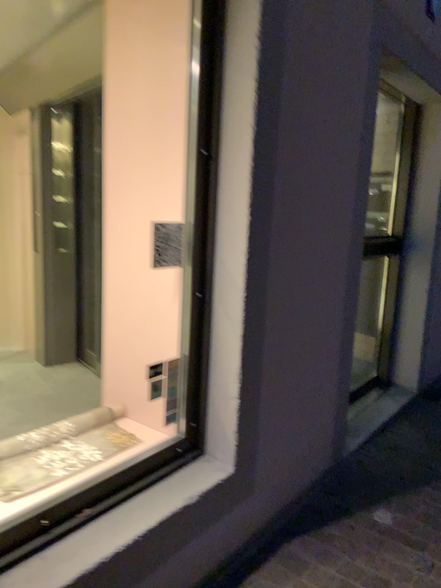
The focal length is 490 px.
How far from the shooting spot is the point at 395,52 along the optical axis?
94.1 inches

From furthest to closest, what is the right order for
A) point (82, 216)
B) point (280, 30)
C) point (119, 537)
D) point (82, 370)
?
point (82, 216), point (82, 370), point (280, 30), point (119, 537)

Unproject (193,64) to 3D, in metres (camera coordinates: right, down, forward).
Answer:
(-0.09, -0.73, 1.60)

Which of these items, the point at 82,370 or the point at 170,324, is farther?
the point at 82,370

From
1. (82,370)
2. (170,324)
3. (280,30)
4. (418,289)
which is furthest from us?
(82,370)

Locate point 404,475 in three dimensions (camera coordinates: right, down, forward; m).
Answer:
(0.94, 0.95, 2.48)

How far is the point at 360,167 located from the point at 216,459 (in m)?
1.42

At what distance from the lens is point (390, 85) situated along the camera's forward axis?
10.2ft

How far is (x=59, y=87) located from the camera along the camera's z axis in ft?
13.8

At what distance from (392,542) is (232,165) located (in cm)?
161

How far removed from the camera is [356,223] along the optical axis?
90.0 inches

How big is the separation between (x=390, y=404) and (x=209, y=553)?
6.86 ft

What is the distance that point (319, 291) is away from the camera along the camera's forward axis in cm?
207

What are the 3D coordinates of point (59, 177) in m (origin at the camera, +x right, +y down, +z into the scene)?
(-1.42, -0.98, 4.34)

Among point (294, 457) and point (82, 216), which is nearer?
point (294, 457)

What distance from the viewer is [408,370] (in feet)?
11.9

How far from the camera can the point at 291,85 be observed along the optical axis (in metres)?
1.68

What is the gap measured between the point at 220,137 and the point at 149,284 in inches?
23.4

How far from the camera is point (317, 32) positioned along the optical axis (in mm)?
1753

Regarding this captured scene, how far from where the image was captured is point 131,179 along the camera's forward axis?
5.99 feet

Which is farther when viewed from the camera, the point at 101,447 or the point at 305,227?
the point at 305,227

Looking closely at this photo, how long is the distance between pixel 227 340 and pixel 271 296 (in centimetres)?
23

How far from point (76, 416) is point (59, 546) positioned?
73 cm
